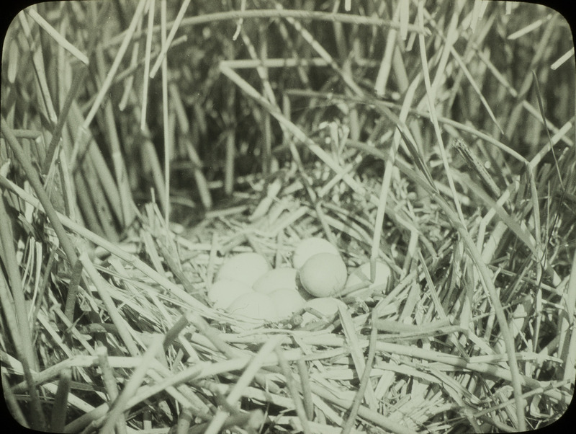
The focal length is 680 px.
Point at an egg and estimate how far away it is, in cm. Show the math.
Pixel: (243, 268)
Edges: (216, 275), (267, 263)
Size in pixels = sqrt((267 - 216)**2 + (275 - 263)**2) = 52 px
True size ~ 5.8 cm
Depth = focal length * true size / size in pixels = 680 * 5.8 / 52 = 75.8 cm
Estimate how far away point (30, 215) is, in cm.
64.9
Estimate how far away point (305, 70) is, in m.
0.86
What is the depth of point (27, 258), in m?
0.65
